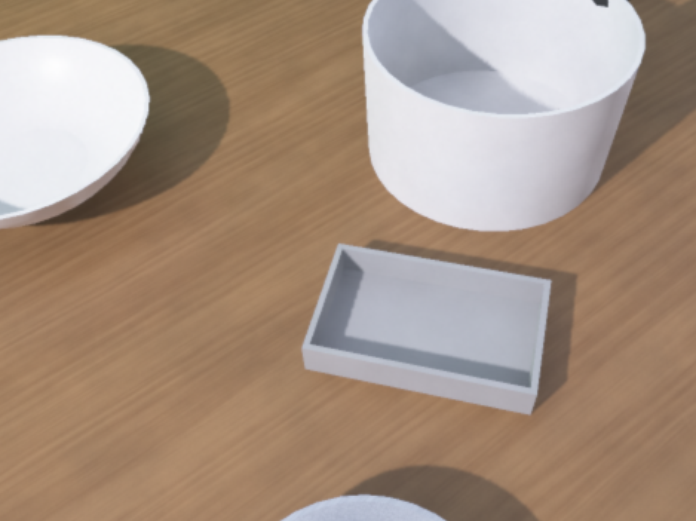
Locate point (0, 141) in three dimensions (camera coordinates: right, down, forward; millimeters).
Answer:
(-252, -86, 557)

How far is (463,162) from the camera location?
1.466 ft

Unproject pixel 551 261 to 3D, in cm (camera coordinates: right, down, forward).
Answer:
(12.7, 0.1, 47.1)

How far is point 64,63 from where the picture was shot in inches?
22.40

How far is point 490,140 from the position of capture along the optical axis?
0.429m

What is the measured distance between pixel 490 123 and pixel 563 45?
165 mm

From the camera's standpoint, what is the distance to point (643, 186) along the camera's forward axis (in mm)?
509

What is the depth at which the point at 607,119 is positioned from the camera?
444 millimetres

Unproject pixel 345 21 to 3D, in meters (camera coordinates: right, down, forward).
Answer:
(-0.002, -0.200, 0.644)

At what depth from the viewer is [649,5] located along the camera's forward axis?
64.2cm

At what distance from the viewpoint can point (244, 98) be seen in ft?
1.916

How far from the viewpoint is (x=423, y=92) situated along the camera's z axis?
574 millimetres

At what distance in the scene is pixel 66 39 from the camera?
562 mm
